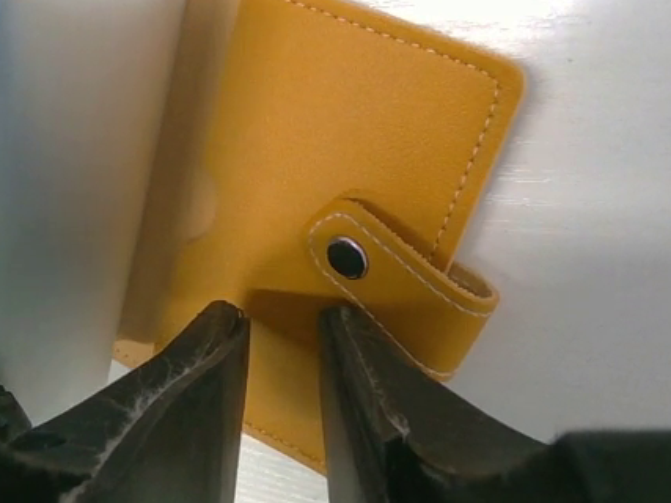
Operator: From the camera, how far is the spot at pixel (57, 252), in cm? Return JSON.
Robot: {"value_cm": 12.2}
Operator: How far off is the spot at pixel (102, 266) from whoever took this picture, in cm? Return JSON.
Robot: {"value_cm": 13.6}
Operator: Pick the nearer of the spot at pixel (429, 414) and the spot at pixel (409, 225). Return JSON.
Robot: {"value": "spot at pixel (429, 414)"}
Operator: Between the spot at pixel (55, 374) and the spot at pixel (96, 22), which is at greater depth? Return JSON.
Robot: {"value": "spot at pixel (55, 374)"}
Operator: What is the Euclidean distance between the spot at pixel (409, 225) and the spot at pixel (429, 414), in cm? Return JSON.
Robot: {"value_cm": 6.0}
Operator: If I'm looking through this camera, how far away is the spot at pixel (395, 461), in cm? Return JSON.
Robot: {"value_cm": 7.3}
